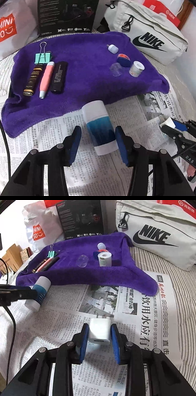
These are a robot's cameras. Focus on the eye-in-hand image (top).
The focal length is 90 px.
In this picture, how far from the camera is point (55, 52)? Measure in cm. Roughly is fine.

21 cm.

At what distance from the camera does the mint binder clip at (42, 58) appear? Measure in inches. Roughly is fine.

7 in.

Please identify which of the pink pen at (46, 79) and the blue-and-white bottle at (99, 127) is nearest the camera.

The blue-and-white bottle.

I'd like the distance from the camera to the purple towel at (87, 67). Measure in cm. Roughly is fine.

20 cm.

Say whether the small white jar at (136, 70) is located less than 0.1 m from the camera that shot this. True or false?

False.

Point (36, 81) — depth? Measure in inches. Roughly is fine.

6 in.

